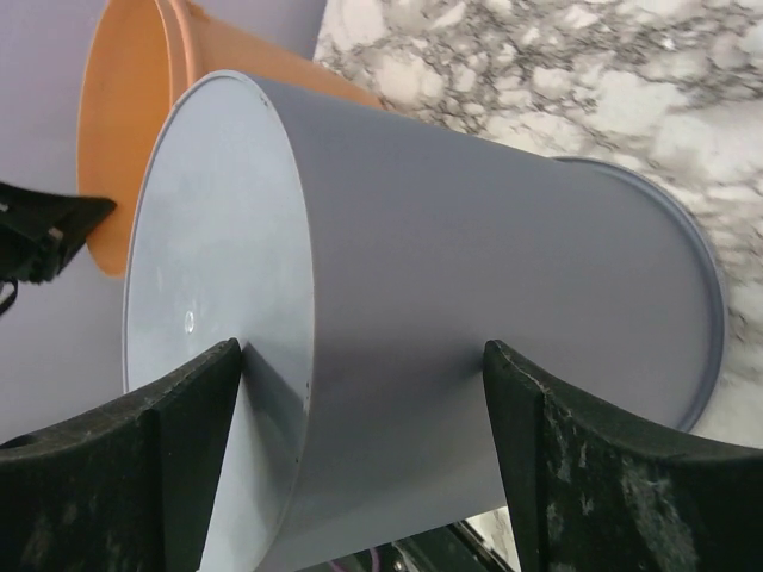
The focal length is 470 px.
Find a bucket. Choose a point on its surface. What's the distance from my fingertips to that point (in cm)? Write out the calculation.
Where the fingertips would meet: pixel (366, 350), depth ≈ 14.9 cm
Bucket: pixel (359, 241), depth ≈ 12.4 cm
Forward = object depth - fingertip depth = 12.4 - 14.9 = -2.5 cm
Right of the fingertips ≈ -0.1 cm
Down from the fingertips ≈ -3.2 cm
Total distance = √(forward² + right² + down²) = √((-2.5)² + (-0.1)² + (-3.2)²) = 4.1 cm
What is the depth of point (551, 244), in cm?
17.4
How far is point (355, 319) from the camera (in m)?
0.12
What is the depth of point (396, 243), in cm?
13.0
